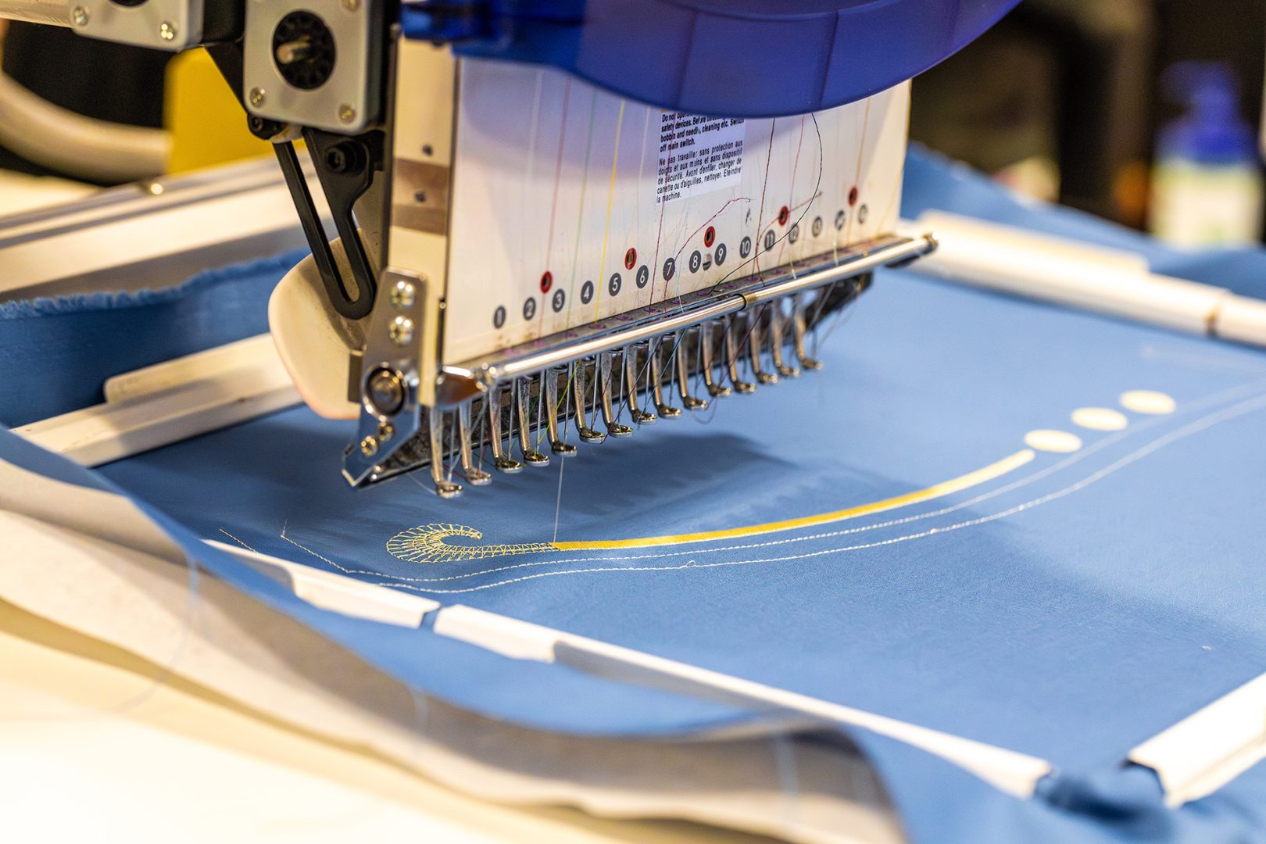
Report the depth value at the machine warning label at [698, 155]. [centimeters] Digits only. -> 125
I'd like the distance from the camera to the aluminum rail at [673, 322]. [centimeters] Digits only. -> 125
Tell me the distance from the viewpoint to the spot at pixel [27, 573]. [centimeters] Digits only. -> 116
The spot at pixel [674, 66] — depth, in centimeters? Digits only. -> 115
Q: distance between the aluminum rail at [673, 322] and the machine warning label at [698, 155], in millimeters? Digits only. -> 86
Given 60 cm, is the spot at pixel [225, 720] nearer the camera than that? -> no
